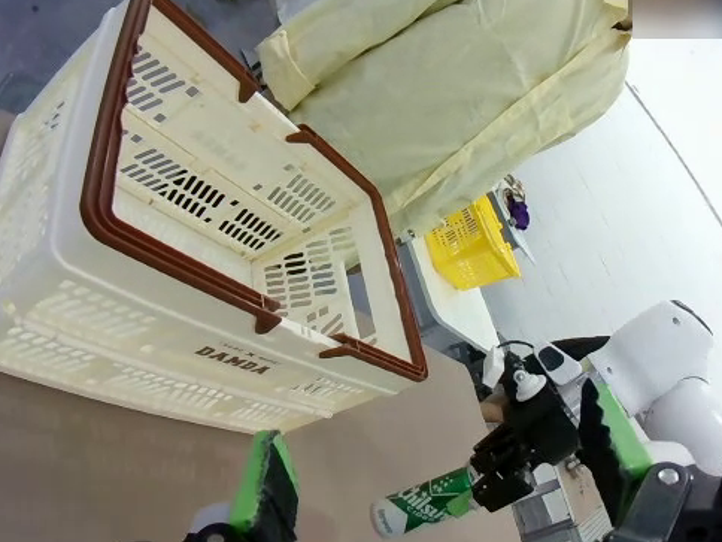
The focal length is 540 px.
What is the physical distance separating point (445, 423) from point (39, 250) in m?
0.909

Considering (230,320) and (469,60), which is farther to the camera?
(469,60)

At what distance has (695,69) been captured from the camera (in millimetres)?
4148

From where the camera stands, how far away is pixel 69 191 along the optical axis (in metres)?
0.285

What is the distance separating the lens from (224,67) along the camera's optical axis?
1.497 feet

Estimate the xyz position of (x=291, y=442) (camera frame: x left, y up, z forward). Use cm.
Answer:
(8.5, -20.7, 62.9)

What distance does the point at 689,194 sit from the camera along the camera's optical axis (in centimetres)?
394.3

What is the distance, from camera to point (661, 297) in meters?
3.875

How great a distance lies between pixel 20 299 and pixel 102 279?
2.64 inches

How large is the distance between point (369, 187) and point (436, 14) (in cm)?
31.5

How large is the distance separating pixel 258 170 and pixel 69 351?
30.0 cm

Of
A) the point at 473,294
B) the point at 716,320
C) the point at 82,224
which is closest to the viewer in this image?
the point at 82,224

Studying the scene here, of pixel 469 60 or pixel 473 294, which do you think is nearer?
pixel 469 60

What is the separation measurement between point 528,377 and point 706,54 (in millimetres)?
5175

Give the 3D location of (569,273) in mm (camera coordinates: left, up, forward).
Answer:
(-1774, -29, 4388)

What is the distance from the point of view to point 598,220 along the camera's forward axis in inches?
171.84

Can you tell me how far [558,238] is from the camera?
453.7 cm

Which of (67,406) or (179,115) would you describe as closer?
(67,406)

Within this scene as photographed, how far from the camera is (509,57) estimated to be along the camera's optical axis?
29.82 inches

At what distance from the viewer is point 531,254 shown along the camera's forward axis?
461.2 cm

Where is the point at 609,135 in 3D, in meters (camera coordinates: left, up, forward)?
(-2.282, 1.257, 4.524)

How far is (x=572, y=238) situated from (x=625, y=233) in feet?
1.584

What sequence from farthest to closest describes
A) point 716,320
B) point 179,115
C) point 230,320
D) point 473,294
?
1. point 716,320
2. point 473,294
3. point 179,115
4. point 230,320
